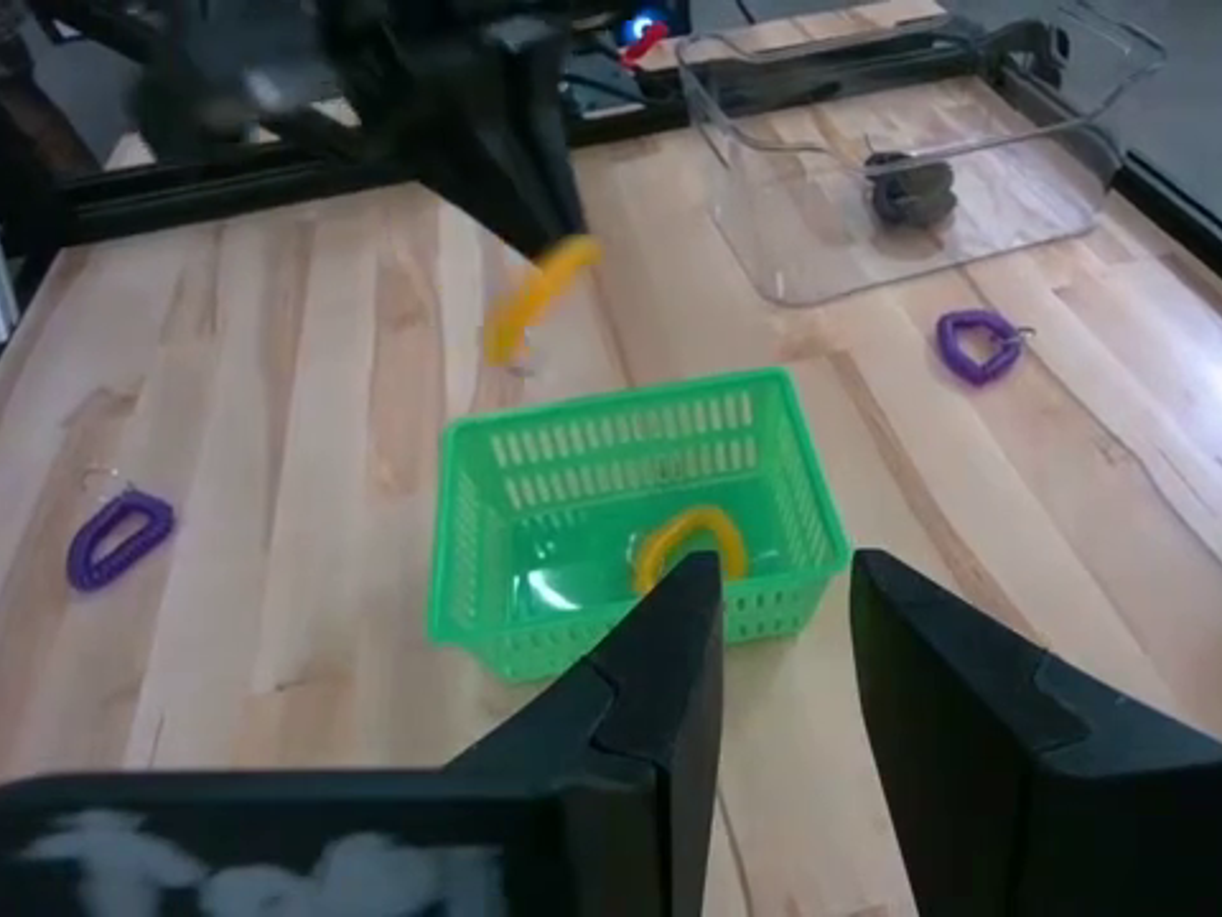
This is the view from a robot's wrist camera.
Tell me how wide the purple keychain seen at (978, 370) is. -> 4.8 centimetres
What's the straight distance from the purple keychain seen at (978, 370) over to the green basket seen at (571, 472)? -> 21.7 centimetres
